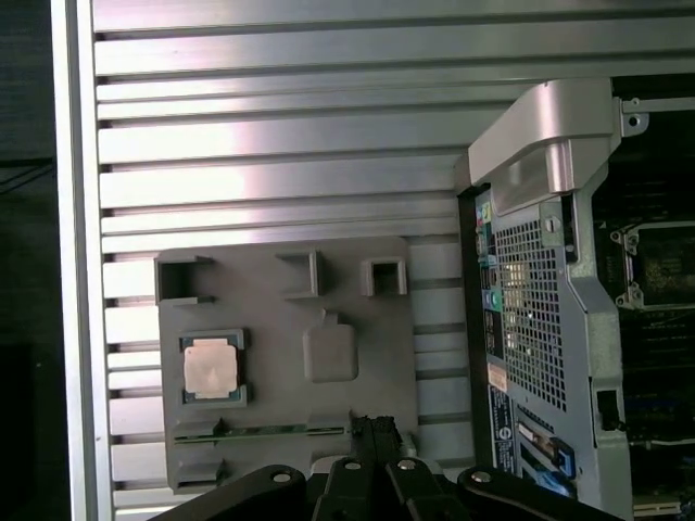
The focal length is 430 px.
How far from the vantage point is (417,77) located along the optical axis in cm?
38.8

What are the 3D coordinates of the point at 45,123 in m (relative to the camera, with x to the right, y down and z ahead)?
(-0.873, -0.412, 1.238)

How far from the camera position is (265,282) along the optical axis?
1.227ft

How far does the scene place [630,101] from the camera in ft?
0.711

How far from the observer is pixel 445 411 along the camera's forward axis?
378mm

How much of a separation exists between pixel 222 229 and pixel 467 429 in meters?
0.279

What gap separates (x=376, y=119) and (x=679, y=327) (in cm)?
31.7

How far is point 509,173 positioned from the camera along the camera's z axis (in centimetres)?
29.6

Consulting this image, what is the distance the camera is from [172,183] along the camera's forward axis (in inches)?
15.01

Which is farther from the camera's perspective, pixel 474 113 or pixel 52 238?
pixel 52 238

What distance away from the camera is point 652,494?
35.7cm

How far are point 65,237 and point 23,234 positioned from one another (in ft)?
3.532

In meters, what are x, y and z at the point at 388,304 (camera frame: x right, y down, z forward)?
(0.037, 0.034, 0.376)

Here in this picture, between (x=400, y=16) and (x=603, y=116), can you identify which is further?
(x=400, y=16)

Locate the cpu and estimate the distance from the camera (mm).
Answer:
[209, 368], 355 mm

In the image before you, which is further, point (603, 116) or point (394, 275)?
point (394, 275)

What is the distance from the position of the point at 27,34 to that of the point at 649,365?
1658mm

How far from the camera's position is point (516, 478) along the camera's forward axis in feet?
0.347
